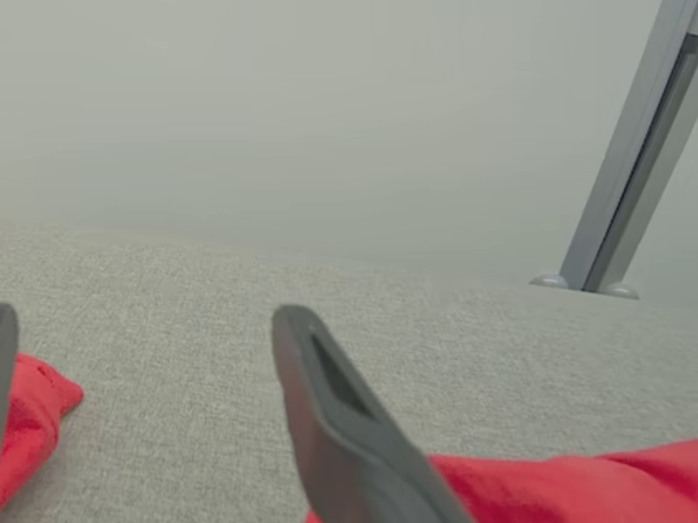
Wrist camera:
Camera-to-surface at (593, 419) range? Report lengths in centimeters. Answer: 32.1 centimeters
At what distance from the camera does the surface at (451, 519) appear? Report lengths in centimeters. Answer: 7.3 centimeters
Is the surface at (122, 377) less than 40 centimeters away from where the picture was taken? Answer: Yes
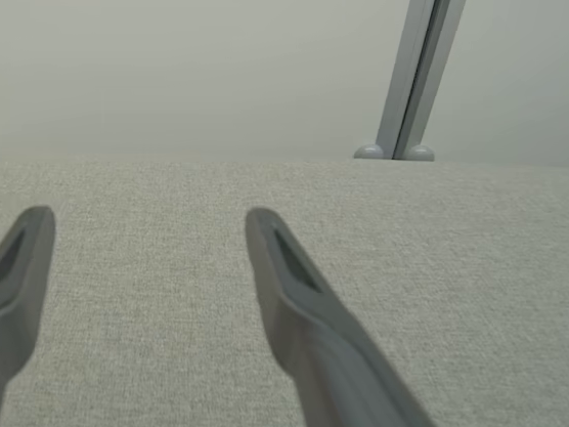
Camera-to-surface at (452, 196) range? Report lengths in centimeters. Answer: 38.5 centimeters
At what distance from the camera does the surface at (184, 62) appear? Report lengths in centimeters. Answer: 63.8 centimeters
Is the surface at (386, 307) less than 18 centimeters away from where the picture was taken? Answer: No
